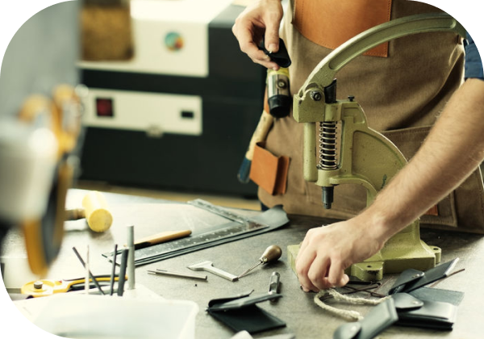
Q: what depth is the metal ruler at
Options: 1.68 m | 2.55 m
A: 1.68 m
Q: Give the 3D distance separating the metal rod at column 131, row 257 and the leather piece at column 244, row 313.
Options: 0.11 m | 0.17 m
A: 0.17 m
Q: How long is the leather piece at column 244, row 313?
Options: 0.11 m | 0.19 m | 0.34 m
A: 0.11 m
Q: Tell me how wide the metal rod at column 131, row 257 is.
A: 0.01 m.
